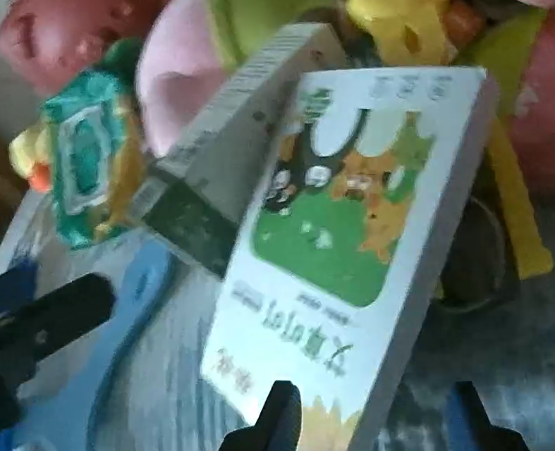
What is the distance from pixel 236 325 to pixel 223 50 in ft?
0.550

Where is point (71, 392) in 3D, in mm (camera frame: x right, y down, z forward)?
(-161, 117, 284)

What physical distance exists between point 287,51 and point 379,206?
0.359ft

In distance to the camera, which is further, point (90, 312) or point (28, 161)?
point (28, 161)

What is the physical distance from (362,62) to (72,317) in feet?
0.586

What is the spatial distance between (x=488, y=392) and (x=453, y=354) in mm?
22

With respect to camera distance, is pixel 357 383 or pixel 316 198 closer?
pixel 357 383

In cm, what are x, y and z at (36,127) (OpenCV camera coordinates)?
(-27.0, -11.2, 41.9)

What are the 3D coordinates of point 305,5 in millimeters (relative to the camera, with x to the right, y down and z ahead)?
(11, -139, 249)

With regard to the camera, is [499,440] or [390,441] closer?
[499,440]

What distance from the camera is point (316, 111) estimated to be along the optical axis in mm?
188

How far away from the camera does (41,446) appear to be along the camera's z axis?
0.964 feet

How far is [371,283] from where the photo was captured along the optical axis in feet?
0.461

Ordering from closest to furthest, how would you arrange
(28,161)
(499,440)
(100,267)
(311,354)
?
(499,440), (311,354), (100,267), (28,161)

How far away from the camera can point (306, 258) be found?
0.169m

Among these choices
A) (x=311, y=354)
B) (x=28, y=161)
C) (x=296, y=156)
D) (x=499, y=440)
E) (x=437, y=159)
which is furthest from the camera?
(x=28, y=161)

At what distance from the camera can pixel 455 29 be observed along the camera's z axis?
19.8cm

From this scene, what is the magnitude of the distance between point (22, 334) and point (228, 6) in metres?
0.219

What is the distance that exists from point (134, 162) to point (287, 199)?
21.7cm

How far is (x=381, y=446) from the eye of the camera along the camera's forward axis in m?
0.151

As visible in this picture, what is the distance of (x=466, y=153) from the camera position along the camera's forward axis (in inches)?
5.04

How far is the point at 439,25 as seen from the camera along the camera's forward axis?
0.600 ft

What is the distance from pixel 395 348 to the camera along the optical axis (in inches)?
5.12
